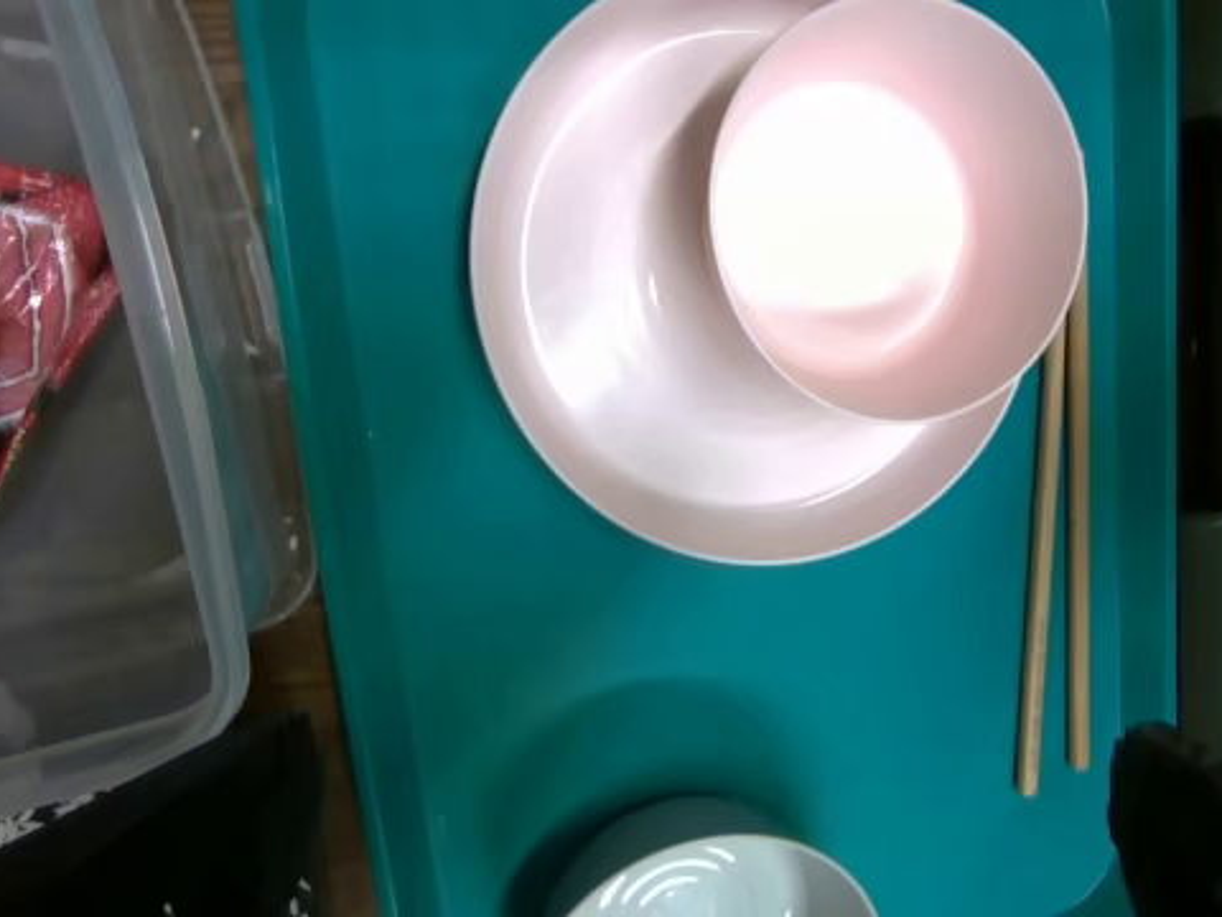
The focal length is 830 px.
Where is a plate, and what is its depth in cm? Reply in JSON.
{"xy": [731, 469], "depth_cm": 27.7}
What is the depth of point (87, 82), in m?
0.157
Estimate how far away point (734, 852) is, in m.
0.273
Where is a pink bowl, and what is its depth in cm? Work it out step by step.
Location: (897, 202)
Endpoints: (711, 210), (1085, 210)
Apparent span = 1085 - 711 = 374 px
Actual span ≈ 11.4 cm
Depth = focal length * actual span / apparent span = 830 * 11.4 / 374 = 25.3 cm
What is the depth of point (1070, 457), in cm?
31.4
